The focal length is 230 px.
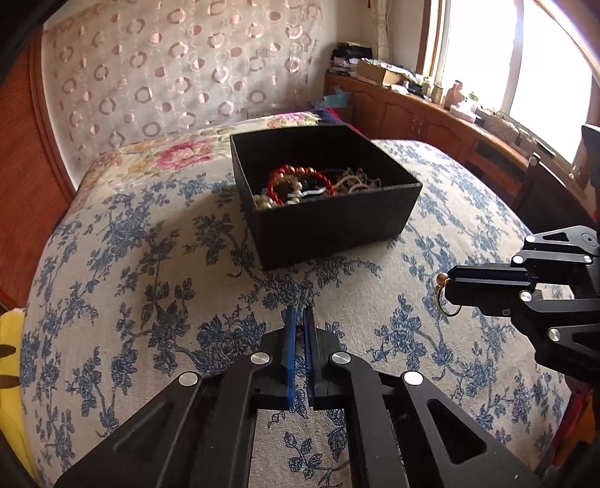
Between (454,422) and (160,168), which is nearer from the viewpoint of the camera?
(454,422)

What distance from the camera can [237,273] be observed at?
0.535 feet

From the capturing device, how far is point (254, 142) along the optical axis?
20.3 cm

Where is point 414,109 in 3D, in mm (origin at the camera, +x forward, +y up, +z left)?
(1117, 933, -733)

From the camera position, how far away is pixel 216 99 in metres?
1.499

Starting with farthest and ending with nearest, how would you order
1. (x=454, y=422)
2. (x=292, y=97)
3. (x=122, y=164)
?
(x=292, y=97) → (x=122, y=164) → (x=454, y=422)

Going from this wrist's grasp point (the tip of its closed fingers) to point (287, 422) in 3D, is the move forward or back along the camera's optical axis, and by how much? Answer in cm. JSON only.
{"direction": "back", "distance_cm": 2.9}

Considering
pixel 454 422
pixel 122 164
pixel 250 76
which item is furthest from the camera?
pixel 250 76

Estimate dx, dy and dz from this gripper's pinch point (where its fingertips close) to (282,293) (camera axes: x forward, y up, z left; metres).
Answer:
(0.024, 0.009, 0.012)

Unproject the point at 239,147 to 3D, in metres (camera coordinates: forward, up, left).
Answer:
(0.200, 0.104, 0.058)

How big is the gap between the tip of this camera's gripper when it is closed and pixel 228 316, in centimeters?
4.7

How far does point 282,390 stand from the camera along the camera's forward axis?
0.069 meters

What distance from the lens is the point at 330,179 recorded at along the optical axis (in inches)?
8.92

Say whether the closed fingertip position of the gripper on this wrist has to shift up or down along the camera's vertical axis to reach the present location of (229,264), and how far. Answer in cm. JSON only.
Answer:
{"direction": "up", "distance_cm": 2.8}

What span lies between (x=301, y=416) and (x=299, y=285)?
0.087 metres

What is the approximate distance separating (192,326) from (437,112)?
1.517 meters

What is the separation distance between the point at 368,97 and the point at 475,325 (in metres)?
1.833

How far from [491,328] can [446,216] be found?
0.139 metres

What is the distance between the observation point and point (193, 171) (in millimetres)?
253

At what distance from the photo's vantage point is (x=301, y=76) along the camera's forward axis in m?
1.601

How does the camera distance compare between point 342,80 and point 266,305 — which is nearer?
point 266,305

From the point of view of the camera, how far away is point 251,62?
4.482ft

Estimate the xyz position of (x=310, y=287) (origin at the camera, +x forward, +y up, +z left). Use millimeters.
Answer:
(159, -22, -7)

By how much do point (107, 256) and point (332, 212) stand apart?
207 mm

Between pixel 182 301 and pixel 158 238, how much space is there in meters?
0.077

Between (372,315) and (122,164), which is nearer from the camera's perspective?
(372,315)

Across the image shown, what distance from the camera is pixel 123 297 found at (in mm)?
141
